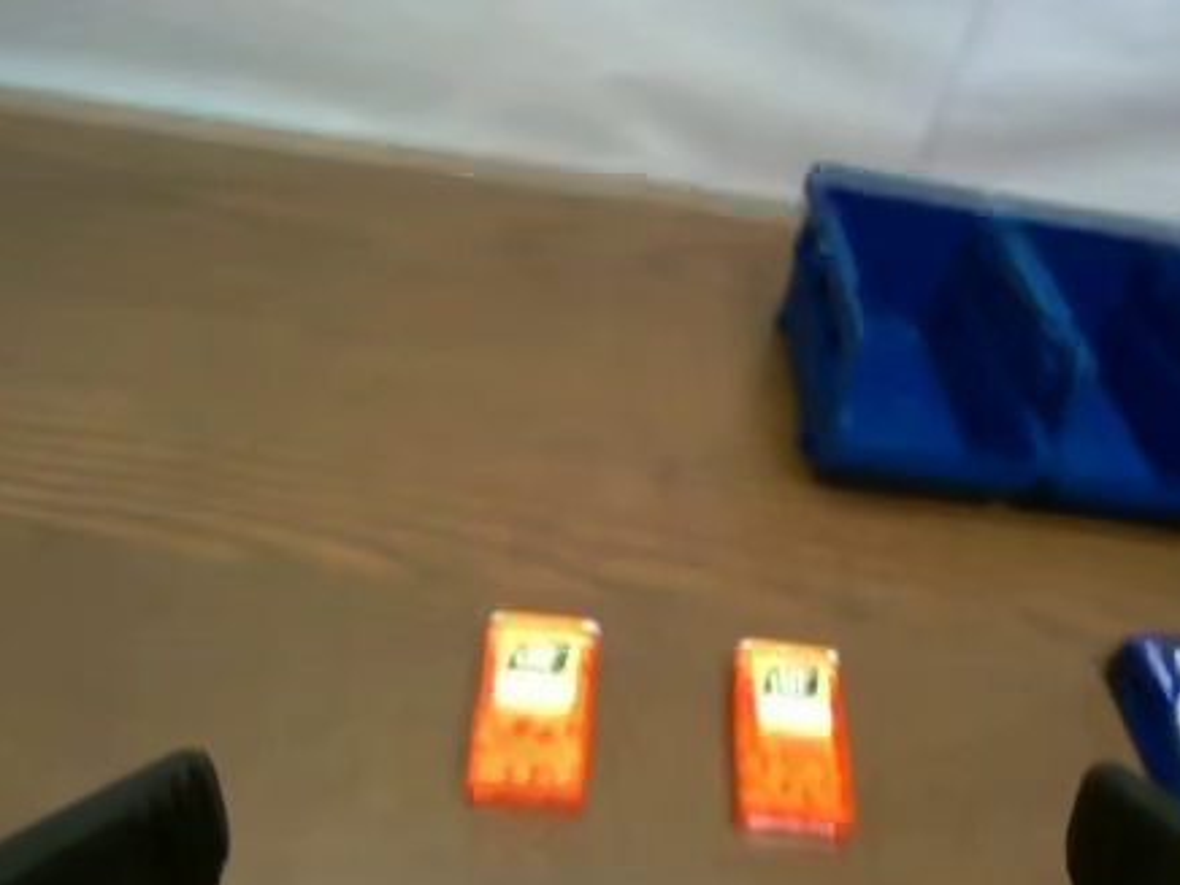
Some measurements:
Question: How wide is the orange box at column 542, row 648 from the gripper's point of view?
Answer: 3.6 cm.

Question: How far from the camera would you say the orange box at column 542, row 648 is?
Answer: 30.4 cm.

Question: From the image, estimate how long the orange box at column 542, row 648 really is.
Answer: 6.6 cm.

